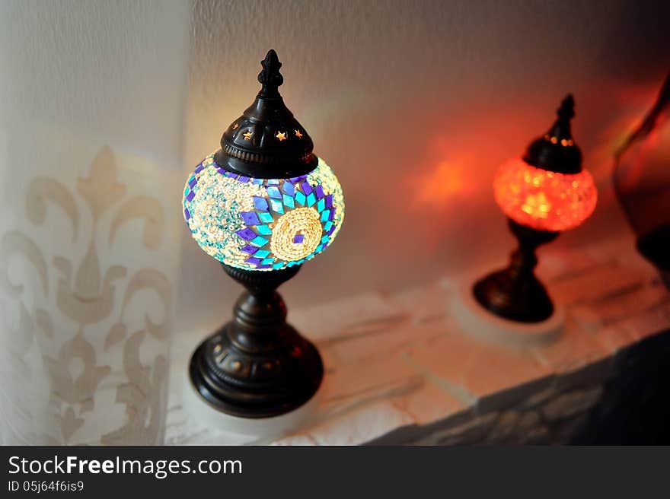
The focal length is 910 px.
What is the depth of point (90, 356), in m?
0.703
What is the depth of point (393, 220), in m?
0.990
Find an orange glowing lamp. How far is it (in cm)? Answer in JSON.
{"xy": [537, 217], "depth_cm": 91.3}
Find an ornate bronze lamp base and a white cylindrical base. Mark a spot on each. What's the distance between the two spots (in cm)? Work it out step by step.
Ornate bronze lamp base: pixel (257, 354), depth ≈ 84.7 cm
White cylindrical base: pixel (497, 324), depth ≈ 99.8 cm
Gap in the image plane ≈ 25.1 cm
Depth gap = 99.8 - 84.7 = 15.1 cm
Total distance = √(gap in the image plane² + depth gap²) = √(25.1² + 15.1²) = 29.3 cm
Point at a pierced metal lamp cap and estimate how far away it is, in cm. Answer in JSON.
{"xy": [267, 135], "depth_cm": 71.5}
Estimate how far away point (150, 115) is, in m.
0.657
